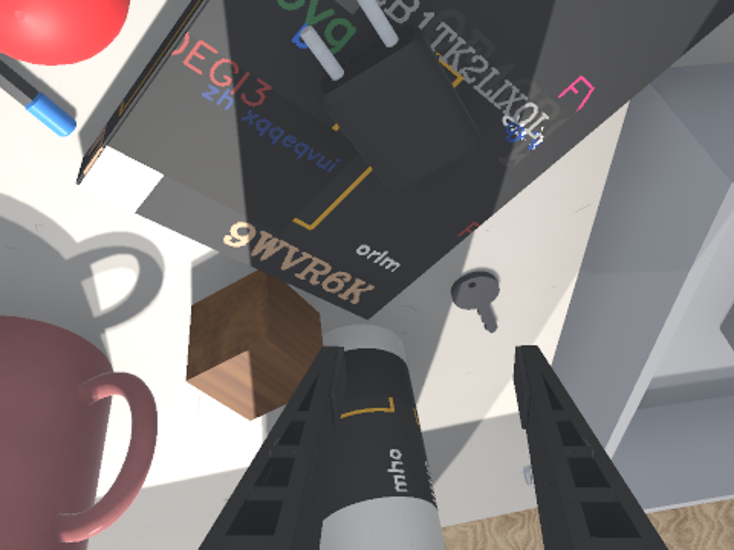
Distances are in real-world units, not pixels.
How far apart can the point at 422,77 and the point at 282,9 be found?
4.5 centimetres

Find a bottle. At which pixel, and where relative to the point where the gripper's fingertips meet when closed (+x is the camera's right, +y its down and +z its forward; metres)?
(378, 452), offset (-0.008, 0.057, 0.138)

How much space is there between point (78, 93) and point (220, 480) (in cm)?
27.4

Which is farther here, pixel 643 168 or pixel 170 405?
pixel 170 405

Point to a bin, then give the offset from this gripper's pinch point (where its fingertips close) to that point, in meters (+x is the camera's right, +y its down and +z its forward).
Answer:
[670,243], offset (0.096, -0.029, 0.092)

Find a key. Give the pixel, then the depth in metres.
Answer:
[477,295], 0.311 metres

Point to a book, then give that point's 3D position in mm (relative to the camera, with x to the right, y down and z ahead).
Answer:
(295, 179), at (-25, -34, 232)

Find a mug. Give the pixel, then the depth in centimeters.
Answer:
(20, 436), 25.4 centimeters

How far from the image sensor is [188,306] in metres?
0.30

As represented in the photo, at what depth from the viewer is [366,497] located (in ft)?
0.85

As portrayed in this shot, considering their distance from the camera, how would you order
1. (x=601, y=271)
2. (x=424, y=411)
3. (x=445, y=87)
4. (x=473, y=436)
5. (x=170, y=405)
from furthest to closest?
(x=473, y=436)
(x=424, y=411)
(x=170, y=405)
(x=601, y=271)
(x=445, y=87)

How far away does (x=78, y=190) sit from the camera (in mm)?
244

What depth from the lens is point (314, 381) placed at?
0.12m

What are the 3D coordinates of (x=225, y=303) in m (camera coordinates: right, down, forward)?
(-0.061, 0.012, 0.283)

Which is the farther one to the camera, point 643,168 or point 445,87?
point 643,168

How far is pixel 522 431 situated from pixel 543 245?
6.88 inches

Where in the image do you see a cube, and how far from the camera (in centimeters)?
(253, 344), 25.8 centimeters

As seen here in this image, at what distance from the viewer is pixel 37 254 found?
0.26 m

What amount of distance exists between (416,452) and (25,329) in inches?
6.92

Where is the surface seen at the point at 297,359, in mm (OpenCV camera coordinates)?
(-28, 35, 269)

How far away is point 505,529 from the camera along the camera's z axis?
610mm

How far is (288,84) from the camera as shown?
0.20 meters

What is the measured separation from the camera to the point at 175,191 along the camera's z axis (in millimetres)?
230
